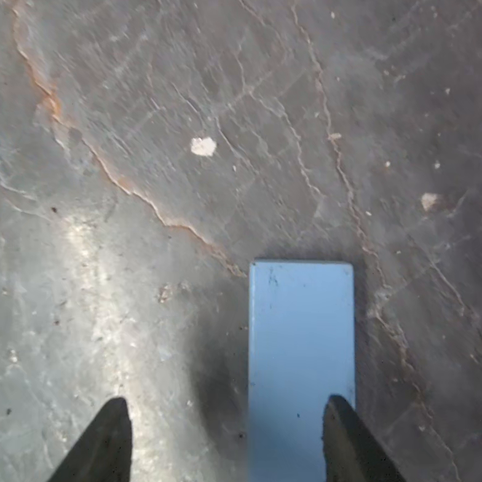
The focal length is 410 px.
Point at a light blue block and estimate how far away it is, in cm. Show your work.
Location: (298, 349)
Opposite edges: (248, 385), (355, 388)
Size in pixels = √((355 − 248)² + (388 − 385)²) = 107 px
Physical size ≈ 2.9 cm
Distance from the camera = focal length × physical size ÷ size in pixels = 410 × 2.9 ÷ 107 = 11.1 cm
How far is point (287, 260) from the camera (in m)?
0.129
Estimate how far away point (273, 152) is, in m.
0.133
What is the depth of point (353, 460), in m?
0.074
